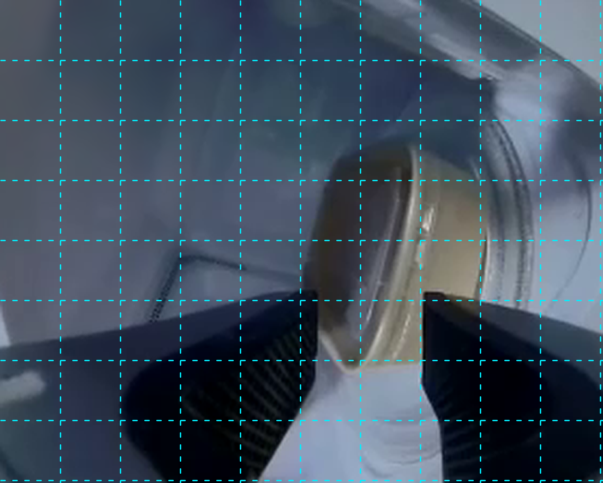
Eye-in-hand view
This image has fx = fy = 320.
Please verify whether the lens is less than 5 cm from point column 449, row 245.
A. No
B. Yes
A. No
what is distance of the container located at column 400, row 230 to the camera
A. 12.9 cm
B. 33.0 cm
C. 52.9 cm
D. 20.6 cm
A. 12.9 cm
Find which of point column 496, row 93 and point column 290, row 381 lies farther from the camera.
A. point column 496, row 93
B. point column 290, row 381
A. point column 496, row 93
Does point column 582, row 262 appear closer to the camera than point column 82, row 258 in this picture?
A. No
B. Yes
B. Yes
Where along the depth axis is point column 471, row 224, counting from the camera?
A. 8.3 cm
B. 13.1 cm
B. 13.1 cm
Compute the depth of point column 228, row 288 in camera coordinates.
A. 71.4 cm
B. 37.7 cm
B. 37.7 cm
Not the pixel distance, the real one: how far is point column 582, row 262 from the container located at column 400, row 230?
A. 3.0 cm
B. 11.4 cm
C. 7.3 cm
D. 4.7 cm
C. 7.3 cm
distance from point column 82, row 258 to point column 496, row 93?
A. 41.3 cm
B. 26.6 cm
B. 26.6 cm
